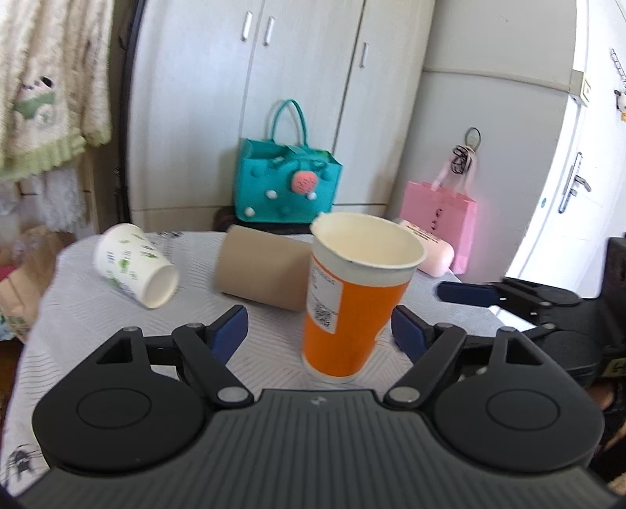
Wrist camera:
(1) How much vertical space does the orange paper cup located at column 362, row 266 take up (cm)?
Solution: 13.6
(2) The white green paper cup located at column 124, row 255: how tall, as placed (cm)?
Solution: 6.1
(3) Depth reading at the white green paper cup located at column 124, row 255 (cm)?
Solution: 24.9
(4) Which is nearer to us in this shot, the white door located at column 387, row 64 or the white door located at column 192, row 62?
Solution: white door located at column 192, row 62
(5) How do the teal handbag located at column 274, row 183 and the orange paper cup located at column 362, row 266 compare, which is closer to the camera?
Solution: orange paper cup
